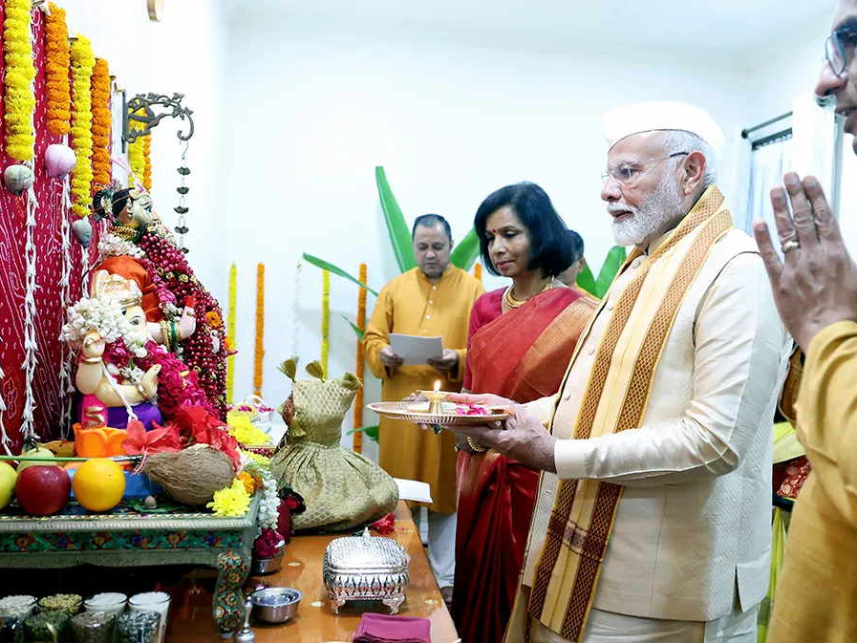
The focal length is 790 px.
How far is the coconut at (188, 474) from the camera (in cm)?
141.8
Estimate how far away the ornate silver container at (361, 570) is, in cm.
155.7
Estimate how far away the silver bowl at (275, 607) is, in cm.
150.4
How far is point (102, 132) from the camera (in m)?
2.08
